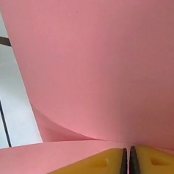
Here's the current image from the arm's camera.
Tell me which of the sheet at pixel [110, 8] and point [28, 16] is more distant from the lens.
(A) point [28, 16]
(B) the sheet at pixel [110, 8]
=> A
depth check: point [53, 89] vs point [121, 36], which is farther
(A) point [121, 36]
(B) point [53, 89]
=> B
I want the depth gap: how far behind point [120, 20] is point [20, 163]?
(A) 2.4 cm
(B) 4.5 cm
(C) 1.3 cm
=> B
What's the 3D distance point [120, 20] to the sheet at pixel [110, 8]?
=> 0.5 cm
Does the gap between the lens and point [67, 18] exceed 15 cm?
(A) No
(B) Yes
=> A
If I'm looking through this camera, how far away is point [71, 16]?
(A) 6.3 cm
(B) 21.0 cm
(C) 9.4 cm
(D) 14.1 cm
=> C
